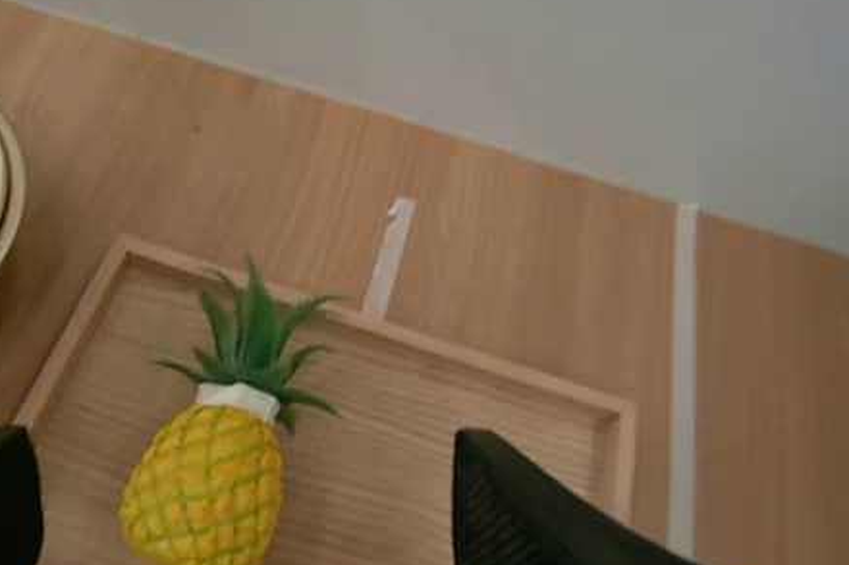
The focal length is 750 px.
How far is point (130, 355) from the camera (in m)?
0.346
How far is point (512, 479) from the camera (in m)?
0.096
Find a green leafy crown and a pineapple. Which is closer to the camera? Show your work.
Green leafy crown: pixel (251, 334), depth ≈ 30.5 cm
Pineapple: pixel (203, 494), depth ≈ 26.2 cm
Depths: 26.2 < 30.5
Closer to the camera: pineapple
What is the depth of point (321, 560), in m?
0.310
